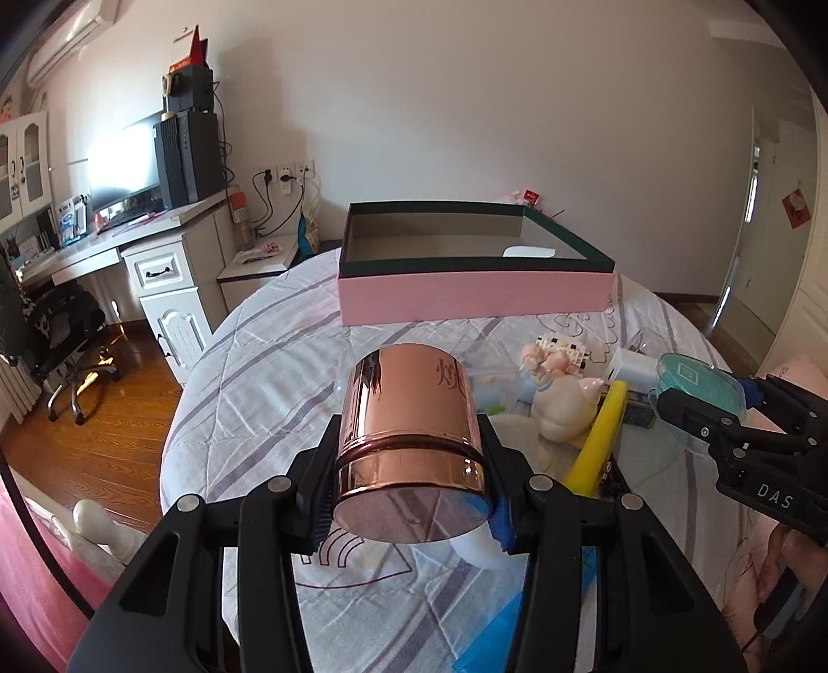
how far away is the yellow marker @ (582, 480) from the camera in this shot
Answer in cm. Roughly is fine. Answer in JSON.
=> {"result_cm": 12}
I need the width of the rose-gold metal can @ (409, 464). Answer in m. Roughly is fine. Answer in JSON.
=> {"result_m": 0.04}
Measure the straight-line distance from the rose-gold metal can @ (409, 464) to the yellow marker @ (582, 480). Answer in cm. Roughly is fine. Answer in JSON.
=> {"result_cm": 10}
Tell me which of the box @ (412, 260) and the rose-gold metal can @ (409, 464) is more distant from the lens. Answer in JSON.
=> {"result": "box"}
